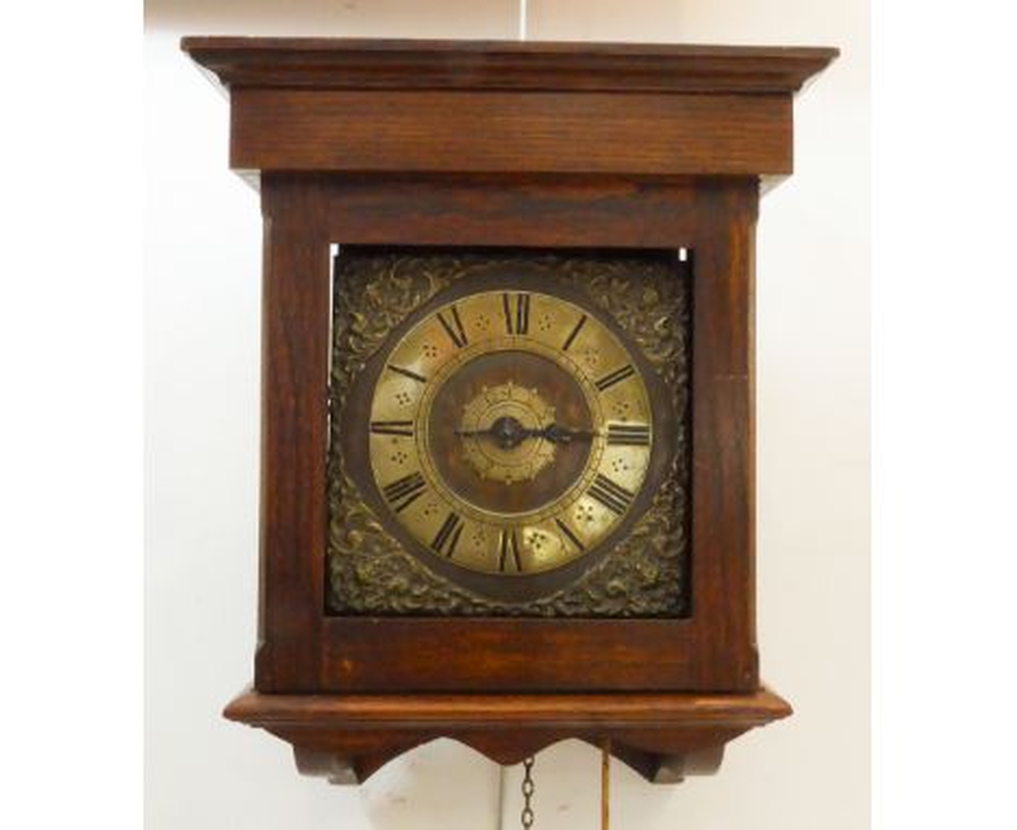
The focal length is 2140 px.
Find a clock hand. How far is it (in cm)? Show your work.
Pixel: (522, 433)
Edges: (457, 431), (596, 433)
Apparent span = sqrt((596 - 457)^2 + (433 - 431)^2) = 139 px
True span: about 8.9 cm
Depth = focal length * true span / apparent span = 2140 * 8.9 / 139 = 137.0 cm
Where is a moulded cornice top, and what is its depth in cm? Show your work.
Pixel: (507, 64)
Edges: (181, 44), (820, 70)
Apparent span = sqrt((820 - 181)^2 + (70 - 44)^2) = 640 px
True span: about 39.9 cm
Depth = focal length * true span / apparent span = 2140 * 39.9 / 640 = 133.4 cm
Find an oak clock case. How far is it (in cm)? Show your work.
Pixel: (483, 396)
Edges: (509, 44), (509, 761)
Apparent span = 761 - 44 = 717 px
True span: about 45.5 cm
Depth = focal length * true span / apparent span = 2140 * 45.5 / 717 = 135.8 cm
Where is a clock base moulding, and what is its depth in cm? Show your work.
Pixel: (511, 728)
Edges: (233, 720), (789, 711)
Apparent span = sqrt((789 - 233)^2 + (720 - 711)^2) = 556 px
True span: about 34.9 cm
Depth = focal length * true span / apparent span = 2140 * 34.9 / 556 = 134.3 cm
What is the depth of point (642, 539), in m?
1.375
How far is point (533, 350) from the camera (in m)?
1.378
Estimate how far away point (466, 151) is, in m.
1.347
